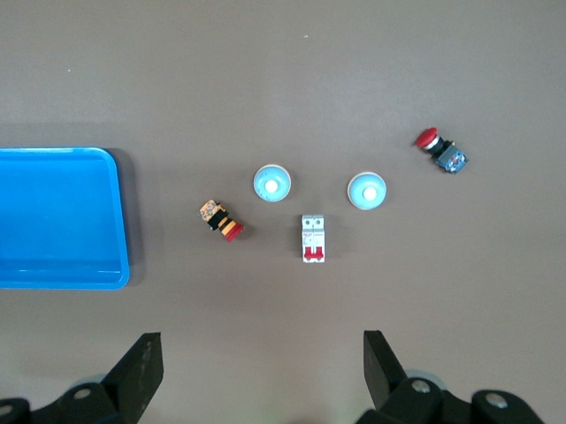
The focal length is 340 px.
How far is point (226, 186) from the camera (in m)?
0.607
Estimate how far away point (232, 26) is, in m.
0.546
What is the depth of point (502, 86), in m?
0.534
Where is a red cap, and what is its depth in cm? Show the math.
Location: (429, 134)
Edge pixels: (418, 146), (436, 128)
Size in pixels = √((436 - 418)² + (146 - 128)²) = 25 px
Physical size ≈ 3.8 cm
Depth = focal length · physical size / size in pixels = 340 · 3.8 / 25 = 51.7 cm
